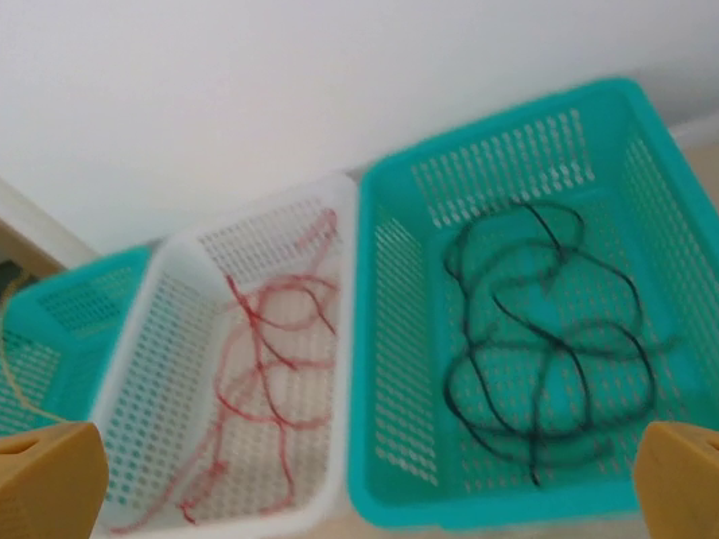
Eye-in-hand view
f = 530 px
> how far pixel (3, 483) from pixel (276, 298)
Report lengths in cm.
around 56.1 cm
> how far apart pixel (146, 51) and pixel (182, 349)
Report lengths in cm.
around 31.4 cm
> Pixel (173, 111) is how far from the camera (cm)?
around 57.9 cm
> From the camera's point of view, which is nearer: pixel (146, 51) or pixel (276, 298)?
pixel (146, 51)
